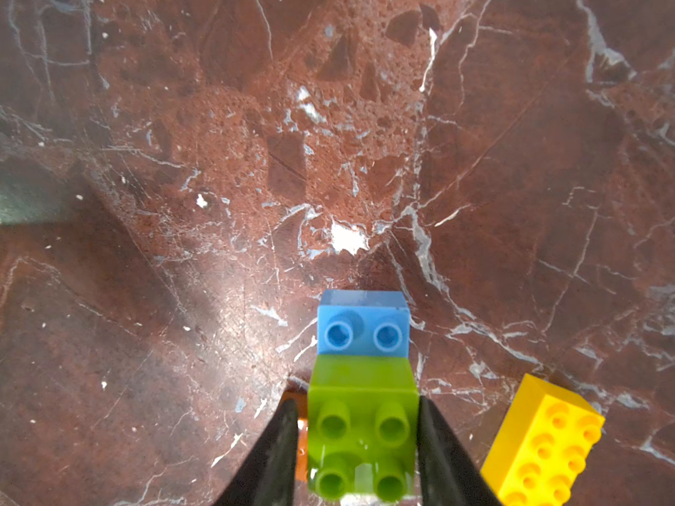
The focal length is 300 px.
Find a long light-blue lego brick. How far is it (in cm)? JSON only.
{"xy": [363, 320], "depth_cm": 10.2}
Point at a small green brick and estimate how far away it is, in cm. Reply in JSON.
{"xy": [363, 395], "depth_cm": 8.5}
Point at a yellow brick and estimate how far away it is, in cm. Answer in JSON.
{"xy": [548, 434], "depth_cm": 14.8}
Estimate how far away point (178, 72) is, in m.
0.150
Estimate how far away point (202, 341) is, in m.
0.166
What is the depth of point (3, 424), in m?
0.174
